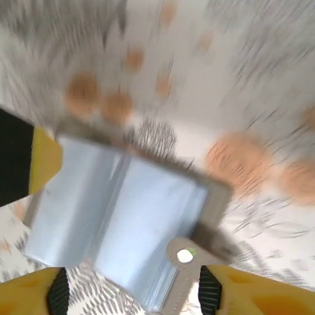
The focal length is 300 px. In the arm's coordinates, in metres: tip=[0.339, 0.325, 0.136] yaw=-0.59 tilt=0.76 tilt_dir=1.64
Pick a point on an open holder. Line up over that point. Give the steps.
Open holder: at (122, 213)
Spot straight below the gripper: (223, 241)
Error right in the picture ≈ -0.071 m
Error up in the picture ≈ 0.018 m
Picture right, in the arm's axes = (cos(yaw), sin(yaw)) = (cos(-0.59), sin(-0.59)) = (0.831, -0.556)
Picture up, in the arm's axes = (-sin(yaw), cos(yaw)) = (0.556, 0.831)
Move = error right × picture right + error up × picture up = -0.071 × (0.831, -0.556) + 0.018 × (0.556, 0.831) = (-0.049, 0.054) m
Goal = tip + move = (0.339, 0.325) + (-0.049, 0.054) = (0.290, 0.379) m
Length of the move = √((-0.049)² + 0.054²) = 0.073 m
Lined up to begin with (within 0.02 m)? 0.073 ≥ 0.02, so no
